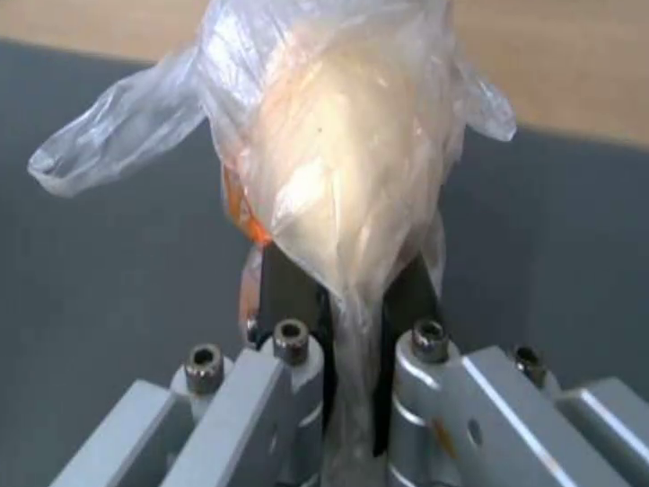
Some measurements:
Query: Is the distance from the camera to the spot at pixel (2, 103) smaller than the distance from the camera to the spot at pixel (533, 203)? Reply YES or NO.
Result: NO.
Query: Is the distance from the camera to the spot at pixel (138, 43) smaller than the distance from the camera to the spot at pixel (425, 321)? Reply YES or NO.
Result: NO.
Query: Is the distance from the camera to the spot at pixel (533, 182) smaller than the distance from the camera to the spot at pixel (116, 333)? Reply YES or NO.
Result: NO.
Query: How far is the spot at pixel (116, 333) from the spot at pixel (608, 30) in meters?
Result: My estimate is 0.267 m.
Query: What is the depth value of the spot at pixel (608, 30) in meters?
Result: Roughly 0.241 m from the viewpoint.
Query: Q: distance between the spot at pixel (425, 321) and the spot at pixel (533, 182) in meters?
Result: About 0.105 m, straight-line.
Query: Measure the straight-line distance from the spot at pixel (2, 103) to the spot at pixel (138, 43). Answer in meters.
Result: I'd say 0.093 m.
